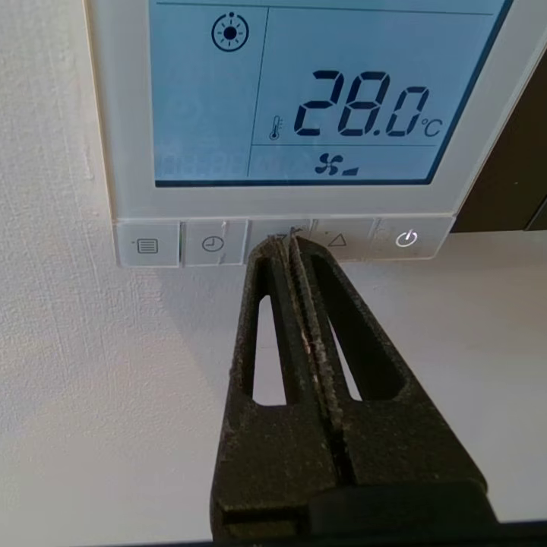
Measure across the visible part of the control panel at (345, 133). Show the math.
Real size ≈ 8.4 cm
Opposite edges: (101, 133), (499, 133)
Size in pixels = 499 − 101 = 398 px
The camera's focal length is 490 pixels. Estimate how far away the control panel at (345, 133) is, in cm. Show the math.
Distance = focal length × real size ÷ size in pixels = 490 × 8.4 ÷ 398 = 10.3 cm
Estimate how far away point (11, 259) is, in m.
0.139
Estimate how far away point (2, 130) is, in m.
0.112
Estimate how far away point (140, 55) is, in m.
0.085
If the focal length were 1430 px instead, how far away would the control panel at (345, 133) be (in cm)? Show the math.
Distance = focal length × real size ÷ size in pixels = 1430 × 8.4 ÷ 398 = 30.2 cm
